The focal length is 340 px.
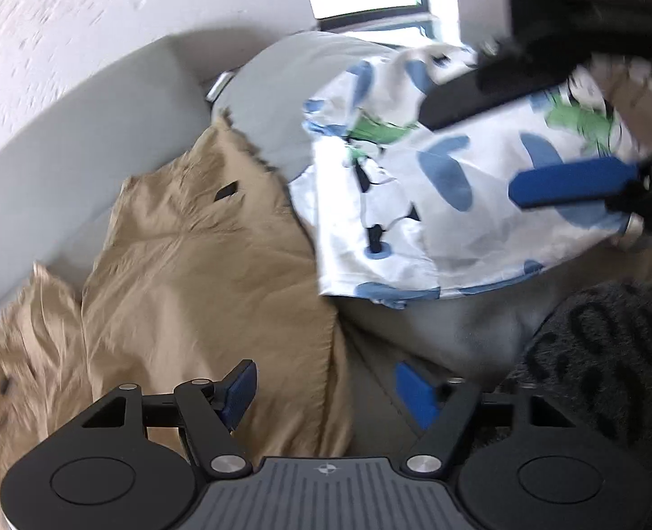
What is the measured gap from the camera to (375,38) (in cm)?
68.5

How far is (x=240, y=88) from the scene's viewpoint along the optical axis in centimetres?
48.9

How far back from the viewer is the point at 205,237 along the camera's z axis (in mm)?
288

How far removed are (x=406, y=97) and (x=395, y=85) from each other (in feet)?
0.07

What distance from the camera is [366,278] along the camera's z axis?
0.20 m

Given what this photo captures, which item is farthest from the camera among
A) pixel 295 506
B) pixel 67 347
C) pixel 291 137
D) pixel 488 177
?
pixel 291 137

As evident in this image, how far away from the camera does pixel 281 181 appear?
315 millimetres

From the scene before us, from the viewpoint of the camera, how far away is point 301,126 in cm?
33.4

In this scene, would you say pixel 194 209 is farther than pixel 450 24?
No

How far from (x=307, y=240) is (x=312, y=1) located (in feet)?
2.33

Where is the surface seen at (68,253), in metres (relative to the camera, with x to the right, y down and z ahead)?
(-0.423, -0.027, 0.431)

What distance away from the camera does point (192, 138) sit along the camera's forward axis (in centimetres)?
53.5

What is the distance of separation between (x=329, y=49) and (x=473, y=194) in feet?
1.24

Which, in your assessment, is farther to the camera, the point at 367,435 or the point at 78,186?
the point at 78,186

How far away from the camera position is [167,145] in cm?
52.2

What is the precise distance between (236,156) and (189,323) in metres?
0.26

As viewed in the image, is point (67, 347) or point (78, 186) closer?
point (67, 347)

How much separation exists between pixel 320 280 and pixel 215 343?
0.08 m

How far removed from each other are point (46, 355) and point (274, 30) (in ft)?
2.48

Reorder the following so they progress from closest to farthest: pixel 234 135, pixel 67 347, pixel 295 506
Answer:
pixel 295 506, pixel 67 347, pixel 234 135

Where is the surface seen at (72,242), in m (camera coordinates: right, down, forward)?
(-0.437, -0.047, 0.454)

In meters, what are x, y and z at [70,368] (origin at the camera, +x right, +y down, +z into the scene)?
(-0.227, 0.087, 0.222)

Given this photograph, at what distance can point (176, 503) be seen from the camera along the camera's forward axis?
0.04 metres
